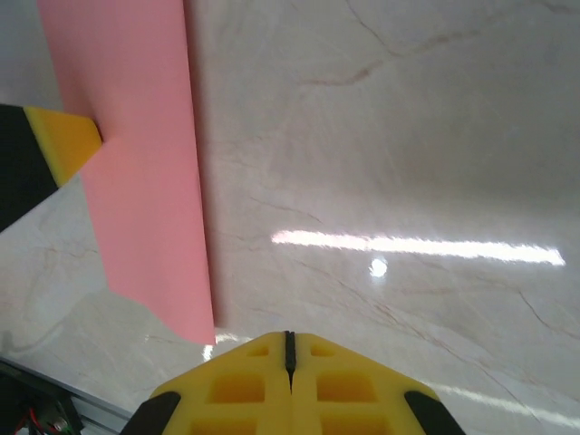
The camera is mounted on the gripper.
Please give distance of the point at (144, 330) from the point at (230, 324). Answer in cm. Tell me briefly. Looks like 7.9 centimeters.
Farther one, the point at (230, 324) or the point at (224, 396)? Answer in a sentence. I think the point at (230, 324).
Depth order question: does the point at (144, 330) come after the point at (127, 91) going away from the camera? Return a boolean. true
